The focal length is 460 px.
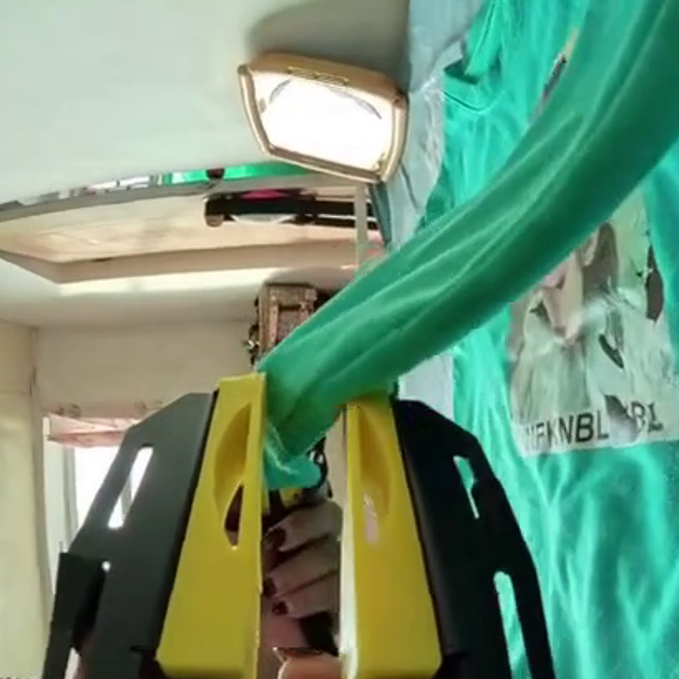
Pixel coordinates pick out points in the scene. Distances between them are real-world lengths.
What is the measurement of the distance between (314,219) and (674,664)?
4.725 ft

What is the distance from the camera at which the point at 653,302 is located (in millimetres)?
208

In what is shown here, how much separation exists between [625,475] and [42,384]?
4034 mm

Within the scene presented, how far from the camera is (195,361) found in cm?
333.0

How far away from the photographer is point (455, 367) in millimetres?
602

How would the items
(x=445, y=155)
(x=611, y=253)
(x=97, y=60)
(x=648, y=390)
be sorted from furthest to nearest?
(x=97, y=60), (x=445, y=155), (x=611, y=253), (x=648, y=390)

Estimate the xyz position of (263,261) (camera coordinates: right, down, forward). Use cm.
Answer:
(-38.4, -40.3, 233.5)

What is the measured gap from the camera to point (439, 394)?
750mm

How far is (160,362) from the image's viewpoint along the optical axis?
10.919ft

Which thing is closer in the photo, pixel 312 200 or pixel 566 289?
pixel 566 289

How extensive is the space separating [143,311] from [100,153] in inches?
80.76

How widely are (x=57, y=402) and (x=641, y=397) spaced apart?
395.4 cm

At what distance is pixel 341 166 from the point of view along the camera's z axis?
3.869 feet

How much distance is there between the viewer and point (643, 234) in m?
0.21

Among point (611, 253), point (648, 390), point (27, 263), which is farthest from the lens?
point (27, 263)

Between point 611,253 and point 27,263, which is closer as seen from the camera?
point 611,253

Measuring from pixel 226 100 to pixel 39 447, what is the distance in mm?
3452

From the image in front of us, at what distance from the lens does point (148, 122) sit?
1094 millimetres

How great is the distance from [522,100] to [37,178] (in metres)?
1.49

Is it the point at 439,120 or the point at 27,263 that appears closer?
the point at 439,120

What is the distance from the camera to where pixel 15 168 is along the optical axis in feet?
3.89

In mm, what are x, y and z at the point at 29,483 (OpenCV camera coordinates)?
(-2540, 1129, 3138)

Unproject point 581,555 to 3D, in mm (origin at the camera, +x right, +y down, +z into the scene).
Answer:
(154, 129, 248)
